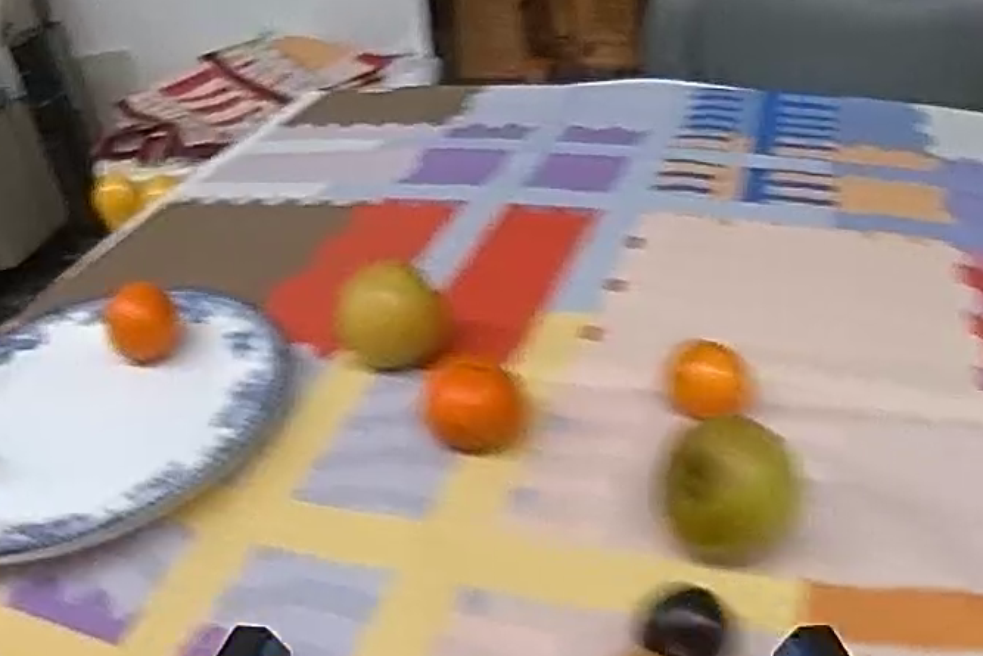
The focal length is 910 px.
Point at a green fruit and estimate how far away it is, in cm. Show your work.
Location: (734, 488)
Edges: (716, 417), (745, 560)
Size in the image = √((745 − 716)² + (560 − 417)²) = 146 px
Actual size ≈ 4.8 cm
Distance = focal length × actual size ÷ size in the image = 910 × 4.8 ÷ 146 = 29.9 cm
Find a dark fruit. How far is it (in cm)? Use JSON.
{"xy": [684, 621], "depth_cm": 26.0}
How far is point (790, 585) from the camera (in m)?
0.30
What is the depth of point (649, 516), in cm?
33.0
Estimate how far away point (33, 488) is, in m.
0.36
